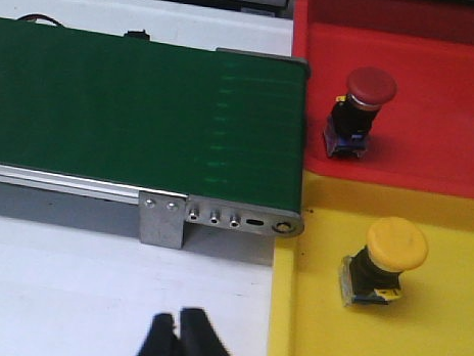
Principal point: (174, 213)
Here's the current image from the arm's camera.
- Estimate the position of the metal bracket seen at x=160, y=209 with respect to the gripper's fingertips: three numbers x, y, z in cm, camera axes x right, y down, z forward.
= [-1.2, -3.5, 23.7]
